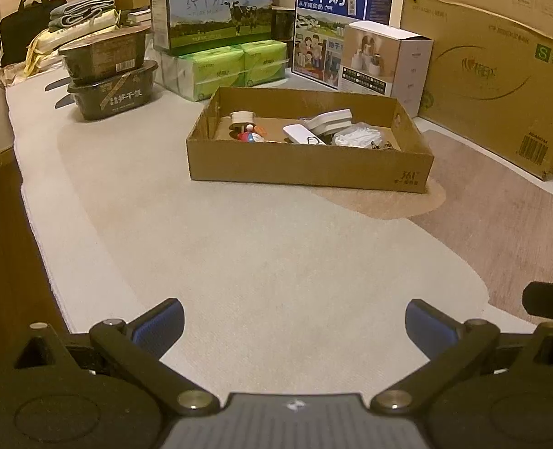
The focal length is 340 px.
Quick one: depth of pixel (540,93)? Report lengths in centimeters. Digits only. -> 44
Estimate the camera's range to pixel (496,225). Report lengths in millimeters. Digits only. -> 410
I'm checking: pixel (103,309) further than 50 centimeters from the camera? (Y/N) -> N
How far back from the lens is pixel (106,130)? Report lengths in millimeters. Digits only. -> 582
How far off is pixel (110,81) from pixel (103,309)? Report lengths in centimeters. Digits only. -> 49
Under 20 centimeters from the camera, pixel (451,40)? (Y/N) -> N
